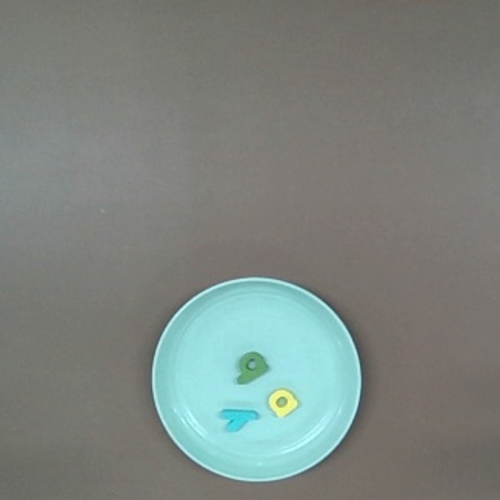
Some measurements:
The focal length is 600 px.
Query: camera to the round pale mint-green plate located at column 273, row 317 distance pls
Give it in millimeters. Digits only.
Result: 577
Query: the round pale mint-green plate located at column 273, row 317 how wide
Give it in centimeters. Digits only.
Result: 19.9
